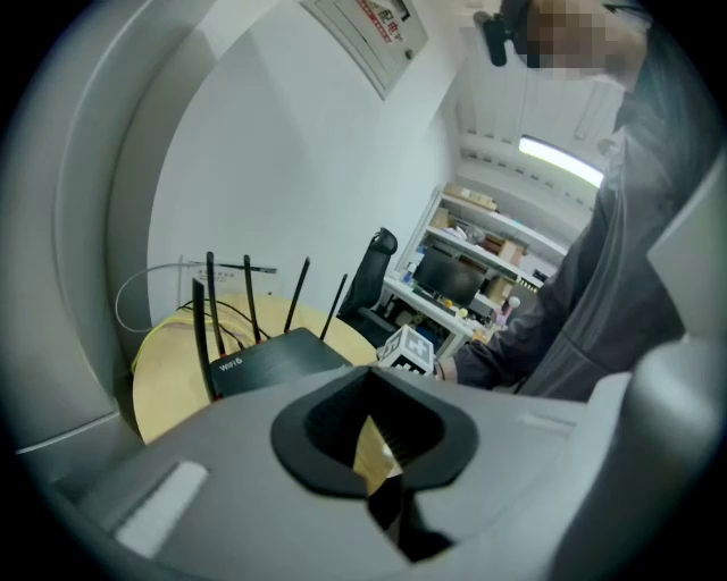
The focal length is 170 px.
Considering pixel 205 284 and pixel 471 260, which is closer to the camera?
pixel 205 284

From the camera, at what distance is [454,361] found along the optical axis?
267 millimetres

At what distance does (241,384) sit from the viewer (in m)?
0.21

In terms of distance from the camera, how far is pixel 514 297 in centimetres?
111.8

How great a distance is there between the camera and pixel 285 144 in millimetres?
368

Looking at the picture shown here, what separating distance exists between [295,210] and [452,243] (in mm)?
1784

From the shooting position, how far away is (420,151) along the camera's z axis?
1.12 metres

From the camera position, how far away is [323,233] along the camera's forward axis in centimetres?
65.2

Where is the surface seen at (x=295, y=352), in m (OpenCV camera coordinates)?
(-0.145, 0.133, 0.332)

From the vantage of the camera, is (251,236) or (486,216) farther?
(486,216)

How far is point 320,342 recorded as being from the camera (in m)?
0.40

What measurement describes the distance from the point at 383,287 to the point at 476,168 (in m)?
2.12

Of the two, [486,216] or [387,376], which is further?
[486,216]

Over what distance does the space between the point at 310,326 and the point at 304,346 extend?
0.517ft

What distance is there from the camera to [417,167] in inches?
47.63

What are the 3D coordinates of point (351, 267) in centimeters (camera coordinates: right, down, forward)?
(-7.4, -11.7, 91.6)

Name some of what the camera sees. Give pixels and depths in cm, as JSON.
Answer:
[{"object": "router", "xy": [280, 356], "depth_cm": 30.1}]

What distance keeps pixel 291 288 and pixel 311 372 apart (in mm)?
446
